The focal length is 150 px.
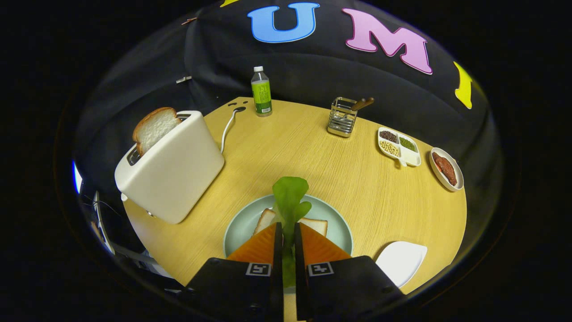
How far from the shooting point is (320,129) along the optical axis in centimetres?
44.9

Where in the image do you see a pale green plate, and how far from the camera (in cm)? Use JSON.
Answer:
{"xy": [241, 226], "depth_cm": 21.0}

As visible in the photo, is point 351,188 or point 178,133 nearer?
point 178,133

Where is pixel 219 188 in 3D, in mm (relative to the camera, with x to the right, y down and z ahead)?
(-151, 51, 283)

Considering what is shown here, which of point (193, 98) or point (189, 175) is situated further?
point (193, 98)

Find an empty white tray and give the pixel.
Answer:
[402,261]

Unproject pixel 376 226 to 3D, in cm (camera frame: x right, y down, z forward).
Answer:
(16.2, 12.9, 21.9)

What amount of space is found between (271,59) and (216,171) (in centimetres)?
58.6

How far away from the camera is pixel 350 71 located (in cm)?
40.6

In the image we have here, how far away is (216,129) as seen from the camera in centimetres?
46.4

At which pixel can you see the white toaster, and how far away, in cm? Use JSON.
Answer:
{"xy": [172, 172], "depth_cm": 18.0}

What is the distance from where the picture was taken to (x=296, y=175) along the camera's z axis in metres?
0.309

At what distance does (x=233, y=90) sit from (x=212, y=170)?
26.38 inches

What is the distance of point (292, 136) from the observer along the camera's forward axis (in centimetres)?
41.6

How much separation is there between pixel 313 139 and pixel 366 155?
157mm

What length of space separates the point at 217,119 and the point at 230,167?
1.115 ft

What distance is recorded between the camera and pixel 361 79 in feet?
1.360

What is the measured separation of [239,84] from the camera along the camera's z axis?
2.124 ft

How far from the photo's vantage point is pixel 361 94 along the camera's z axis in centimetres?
46.3

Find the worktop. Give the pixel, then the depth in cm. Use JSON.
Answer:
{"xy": [313, 152], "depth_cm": 36.5}

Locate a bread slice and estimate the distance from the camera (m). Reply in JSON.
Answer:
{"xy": [315, 224], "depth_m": 0.213}

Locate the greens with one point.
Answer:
[290,197]

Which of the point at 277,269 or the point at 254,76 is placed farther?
the point at 254,76
